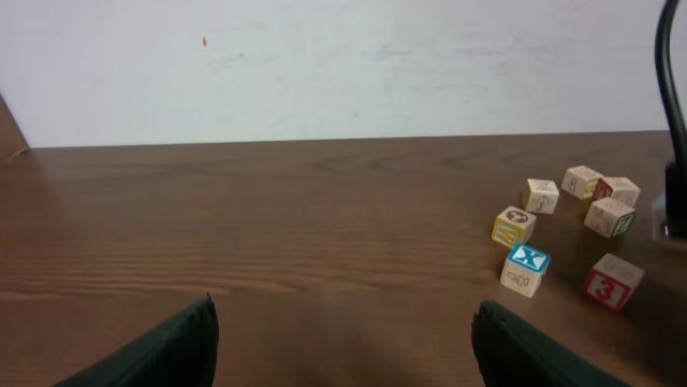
Identify whether the wooden block at column 513, row 225 is left or right of the gripper in the image. Answer in a sentence.
=> From the hand's current position, the wooden block at column 513, row 225 is to the right.
How much more forward travel do the fingers need to be level with the wooden block at column 513, row 225 in cm? Answer in a sentence.
=> Ignoring sideways offset, the wooden block at column 513, row 225 is ahead of the fingertips along the approach axis by 22.6 cm.
